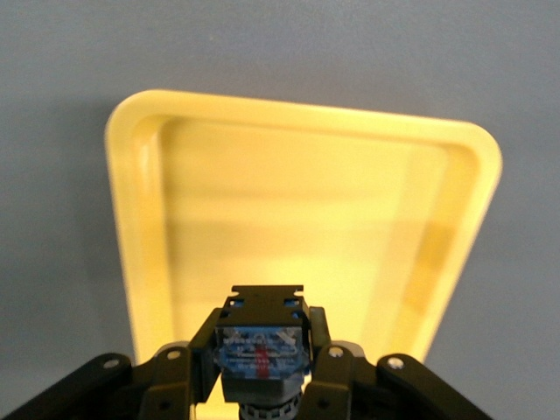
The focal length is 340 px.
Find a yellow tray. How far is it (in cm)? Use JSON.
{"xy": [356, 206], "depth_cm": 27.5}
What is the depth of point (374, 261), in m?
0.302
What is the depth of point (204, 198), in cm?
26.8
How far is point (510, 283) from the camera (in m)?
0.320
